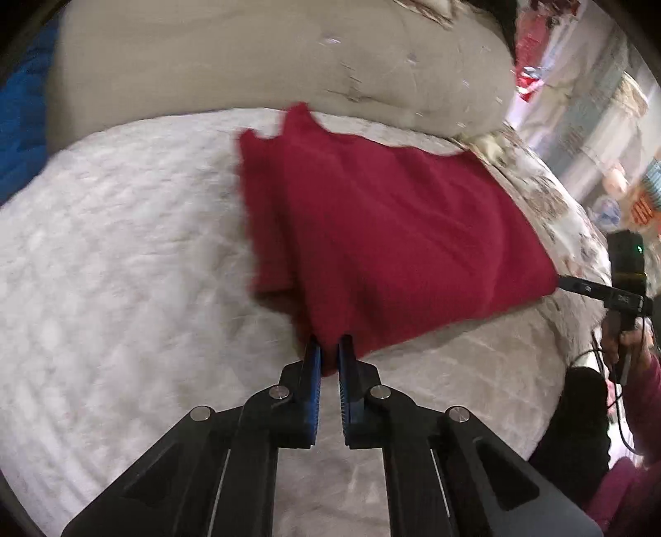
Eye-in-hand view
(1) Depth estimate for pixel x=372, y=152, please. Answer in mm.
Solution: 252 millimeters
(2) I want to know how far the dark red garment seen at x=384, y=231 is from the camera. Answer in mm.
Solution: 166 millimeters
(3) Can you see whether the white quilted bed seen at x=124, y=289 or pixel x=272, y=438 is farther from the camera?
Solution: the white quilted bed seen at x=124, y=289
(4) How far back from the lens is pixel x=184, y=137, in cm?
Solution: 23 centimeters
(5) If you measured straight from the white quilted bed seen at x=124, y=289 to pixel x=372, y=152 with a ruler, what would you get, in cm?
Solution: 27 centimeters
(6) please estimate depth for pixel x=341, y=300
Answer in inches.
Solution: 5 inches
